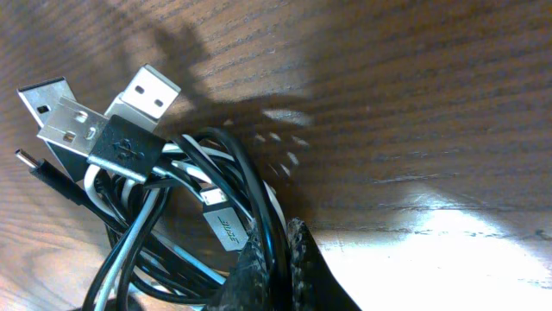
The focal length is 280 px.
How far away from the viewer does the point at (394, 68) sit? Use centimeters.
around 6.8 centimeters
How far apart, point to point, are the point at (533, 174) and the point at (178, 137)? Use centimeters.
around 9.3 centimeters
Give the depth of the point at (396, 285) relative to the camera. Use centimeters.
around 9.1 centimeters
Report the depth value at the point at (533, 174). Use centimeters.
around 6.4 centimeters
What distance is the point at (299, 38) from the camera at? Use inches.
around 3.0 inches
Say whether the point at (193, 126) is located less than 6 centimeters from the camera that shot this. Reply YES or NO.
NO
